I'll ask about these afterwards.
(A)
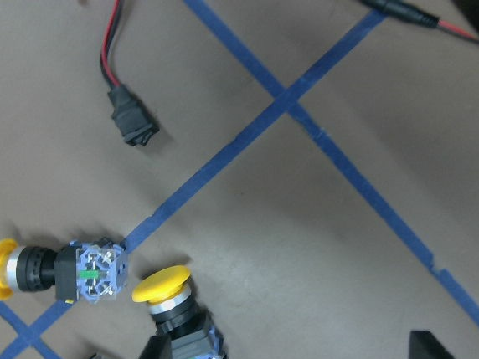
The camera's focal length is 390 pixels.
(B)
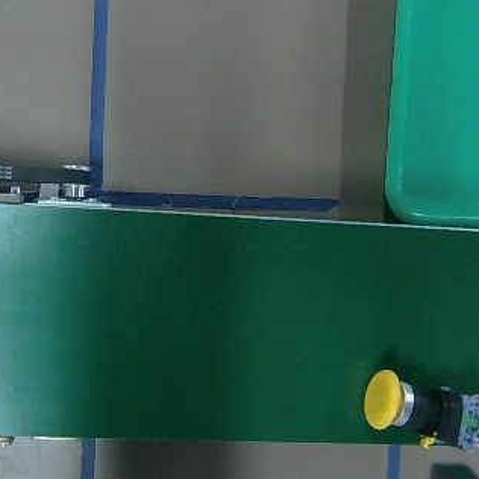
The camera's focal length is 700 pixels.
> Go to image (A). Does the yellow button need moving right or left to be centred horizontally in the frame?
right
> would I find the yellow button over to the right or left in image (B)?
right
